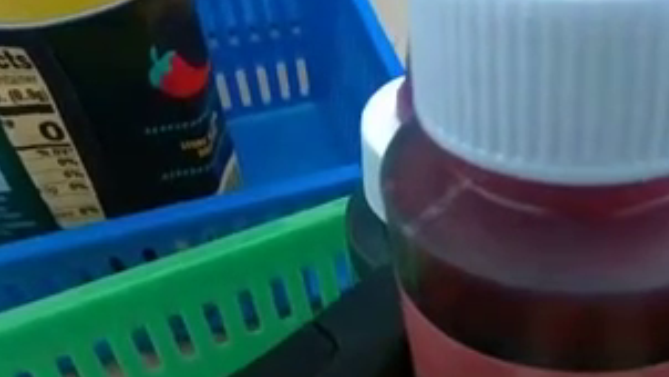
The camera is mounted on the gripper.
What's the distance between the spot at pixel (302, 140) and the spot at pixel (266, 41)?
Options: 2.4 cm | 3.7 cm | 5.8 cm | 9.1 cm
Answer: 3.7 cm
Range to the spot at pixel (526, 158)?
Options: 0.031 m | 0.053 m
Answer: 0.053 m
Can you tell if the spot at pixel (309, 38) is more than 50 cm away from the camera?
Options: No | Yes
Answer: No
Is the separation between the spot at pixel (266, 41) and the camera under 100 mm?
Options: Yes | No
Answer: No
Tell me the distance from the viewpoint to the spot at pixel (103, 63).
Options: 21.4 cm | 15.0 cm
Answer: 15.0 cm
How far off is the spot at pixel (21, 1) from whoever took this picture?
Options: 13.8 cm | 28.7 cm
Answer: 13.8 cm
